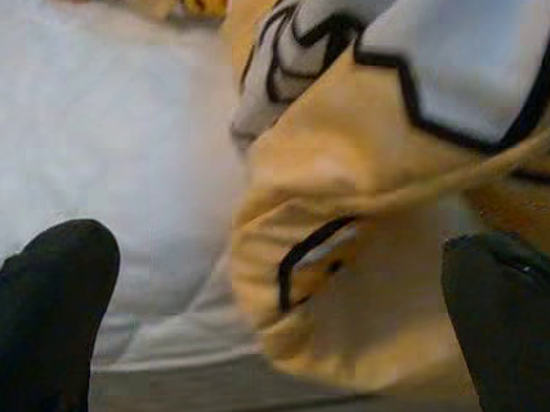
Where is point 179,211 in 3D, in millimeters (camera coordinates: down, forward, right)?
(4, 348, -64)

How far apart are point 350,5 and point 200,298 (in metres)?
0.250

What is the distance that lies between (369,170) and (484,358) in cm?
8.6

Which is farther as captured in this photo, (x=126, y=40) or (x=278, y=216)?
(x=126, y=40)

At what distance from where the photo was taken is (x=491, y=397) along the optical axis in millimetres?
86

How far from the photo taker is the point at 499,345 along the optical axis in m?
0.084

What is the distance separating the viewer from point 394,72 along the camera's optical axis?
0.477 feet

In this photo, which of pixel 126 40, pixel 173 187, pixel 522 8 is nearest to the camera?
pixel 522 8

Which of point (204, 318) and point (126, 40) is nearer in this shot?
point (204, 318)

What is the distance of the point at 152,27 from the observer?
447mm

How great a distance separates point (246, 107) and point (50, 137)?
0.249 meters

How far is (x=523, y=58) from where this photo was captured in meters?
0.123

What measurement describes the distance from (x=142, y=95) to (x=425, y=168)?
0.306 m

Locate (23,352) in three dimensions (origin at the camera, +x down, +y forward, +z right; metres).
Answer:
(0.018, 0.062, -0.031)

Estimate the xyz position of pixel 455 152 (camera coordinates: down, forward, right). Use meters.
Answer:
(-0.014, 0.144, 0.048)

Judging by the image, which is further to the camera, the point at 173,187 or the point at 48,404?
the point at 173,187

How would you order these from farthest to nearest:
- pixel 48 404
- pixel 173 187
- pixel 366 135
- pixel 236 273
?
1. pixel 173 187
2. pixel 236 273
3. pixel 366 135
4. pixel 48 404

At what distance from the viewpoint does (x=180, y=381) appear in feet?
1.441

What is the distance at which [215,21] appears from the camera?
0.409 metres

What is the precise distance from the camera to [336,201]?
0.598ft

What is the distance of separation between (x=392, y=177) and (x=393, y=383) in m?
0.167

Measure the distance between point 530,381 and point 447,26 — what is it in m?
0.089

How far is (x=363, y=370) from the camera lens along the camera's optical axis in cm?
28.3
